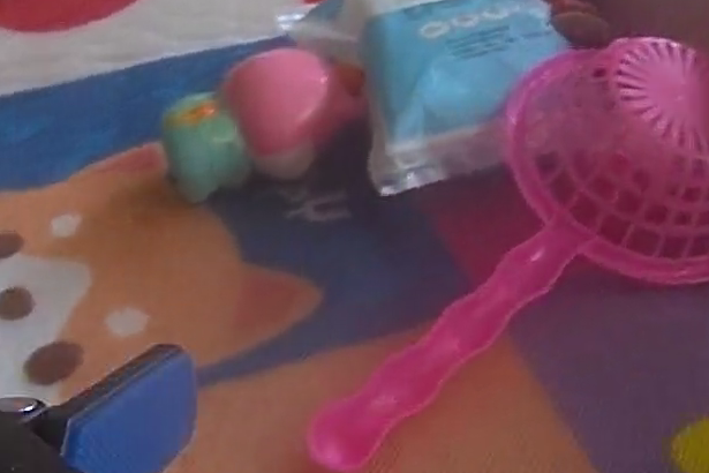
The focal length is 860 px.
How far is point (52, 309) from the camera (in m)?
0.23
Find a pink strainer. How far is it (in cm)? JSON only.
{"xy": [573, 180], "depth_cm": 22.4}
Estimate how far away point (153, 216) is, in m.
0.27
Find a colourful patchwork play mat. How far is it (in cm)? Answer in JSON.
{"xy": [54, 215], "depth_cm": 27.0}
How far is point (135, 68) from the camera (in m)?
0.35
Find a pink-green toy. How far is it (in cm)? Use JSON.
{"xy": [256, 122], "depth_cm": 26.3}
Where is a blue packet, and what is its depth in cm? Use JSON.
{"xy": [446, 59], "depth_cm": 25.6}
